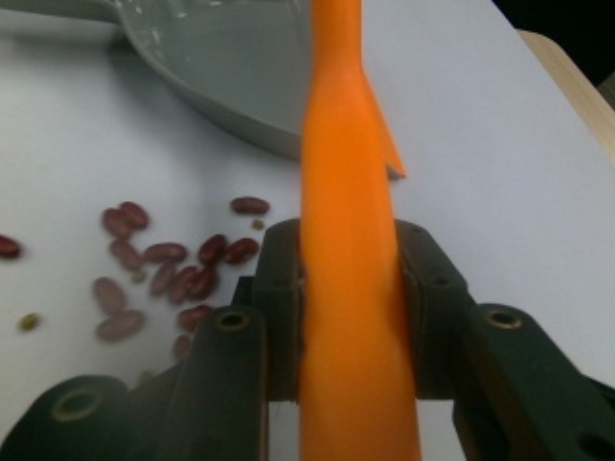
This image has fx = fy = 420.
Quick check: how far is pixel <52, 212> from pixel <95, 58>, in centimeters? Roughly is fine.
About 10 cm.
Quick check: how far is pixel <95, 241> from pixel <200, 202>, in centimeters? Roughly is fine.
About 5 cm.
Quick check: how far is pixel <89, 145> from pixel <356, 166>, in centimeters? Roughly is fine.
About 16 cm.
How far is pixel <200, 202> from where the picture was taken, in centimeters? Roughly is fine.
That's 19 cm.
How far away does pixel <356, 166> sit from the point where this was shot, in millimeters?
It's about 84 mm away.
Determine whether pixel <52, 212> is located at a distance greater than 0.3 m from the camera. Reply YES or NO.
NO
